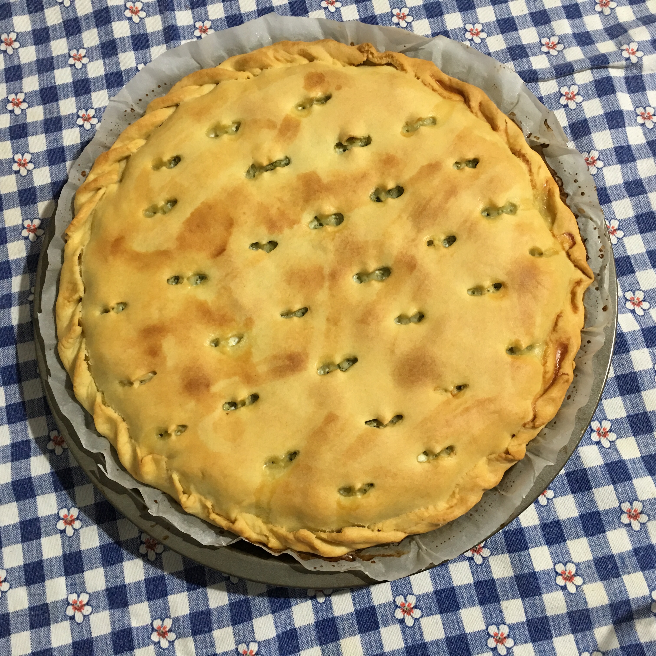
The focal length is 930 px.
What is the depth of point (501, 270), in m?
0.505
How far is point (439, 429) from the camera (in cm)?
49.8
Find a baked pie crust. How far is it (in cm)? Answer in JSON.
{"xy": [320, 296], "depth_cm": 50.9}
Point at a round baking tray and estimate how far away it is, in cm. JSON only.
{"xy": [241, 549], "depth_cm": 52.6}
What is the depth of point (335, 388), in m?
0.500
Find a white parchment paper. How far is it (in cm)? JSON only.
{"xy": [508, 104], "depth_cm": 55.9}
